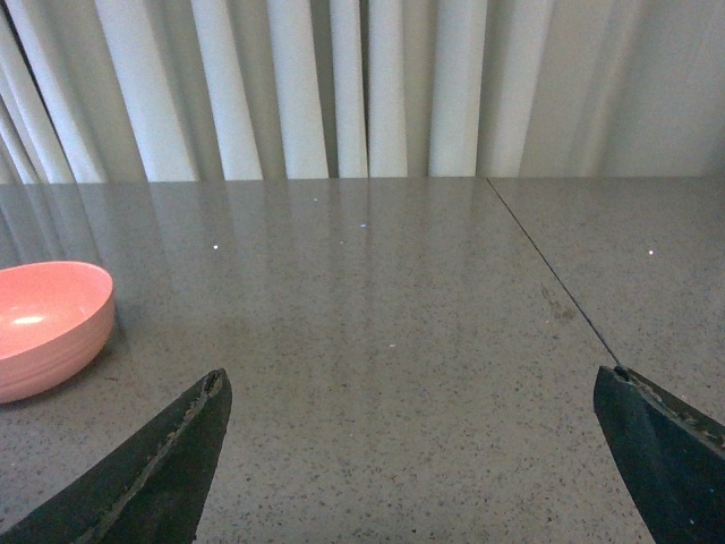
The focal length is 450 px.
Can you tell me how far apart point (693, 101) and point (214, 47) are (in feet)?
2.377

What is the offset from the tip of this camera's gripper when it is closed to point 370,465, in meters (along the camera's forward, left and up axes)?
(0.166, 0.003, -0.089)

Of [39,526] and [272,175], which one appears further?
[272,175]

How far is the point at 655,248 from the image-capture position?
0.503 metres

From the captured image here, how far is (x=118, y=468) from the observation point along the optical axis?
0.068 m

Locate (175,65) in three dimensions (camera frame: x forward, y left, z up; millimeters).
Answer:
(674, 283, 320)

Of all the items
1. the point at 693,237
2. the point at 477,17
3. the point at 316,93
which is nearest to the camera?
the point at 693,237

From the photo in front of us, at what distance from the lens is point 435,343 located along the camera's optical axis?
14.30 inches

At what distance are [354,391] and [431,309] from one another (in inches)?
4.76

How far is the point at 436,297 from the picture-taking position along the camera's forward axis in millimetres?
421

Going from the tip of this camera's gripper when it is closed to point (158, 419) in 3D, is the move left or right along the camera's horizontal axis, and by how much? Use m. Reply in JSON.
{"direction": "left", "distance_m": 0.044}

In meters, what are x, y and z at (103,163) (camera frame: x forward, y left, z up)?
(0.746, 0.432, 0.190)

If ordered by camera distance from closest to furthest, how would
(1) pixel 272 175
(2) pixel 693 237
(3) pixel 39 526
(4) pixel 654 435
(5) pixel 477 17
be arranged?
(3) pixel 39 526 < (4) pixel 654 435 < (2) pixel 693 237 < (5) pixel 477 17 < (1) pixel 272 175

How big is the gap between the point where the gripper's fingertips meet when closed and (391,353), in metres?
0.257

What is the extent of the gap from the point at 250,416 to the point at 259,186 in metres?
0.469

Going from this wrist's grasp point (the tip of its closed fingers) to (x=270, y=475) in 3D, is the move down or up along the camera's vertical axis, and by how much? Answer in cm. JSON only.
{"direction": "down", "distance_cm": 9.3}

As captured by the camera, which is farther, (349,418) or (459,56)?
(459,56)

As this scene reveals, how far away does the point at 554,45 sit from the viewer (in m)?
0.656

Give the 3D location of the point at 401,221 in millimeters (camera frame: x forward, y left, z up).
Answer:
(576, -49, 71)

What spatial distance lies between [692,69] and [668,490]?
80.9cm

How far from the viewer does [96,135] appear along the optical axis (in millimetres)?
724

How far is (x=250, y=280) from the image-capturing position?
0.455 metres

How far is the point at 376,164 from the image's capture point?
2.394 feet

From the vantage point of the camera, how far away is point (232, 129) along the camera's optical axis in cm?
69.9

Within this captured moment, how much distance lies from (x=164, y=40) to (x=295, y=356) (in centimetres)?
55.7

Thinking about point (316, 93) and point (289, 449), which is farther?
point (316, 93)

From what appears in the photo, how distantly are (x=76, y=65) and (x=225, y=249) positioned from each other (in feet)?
1.385
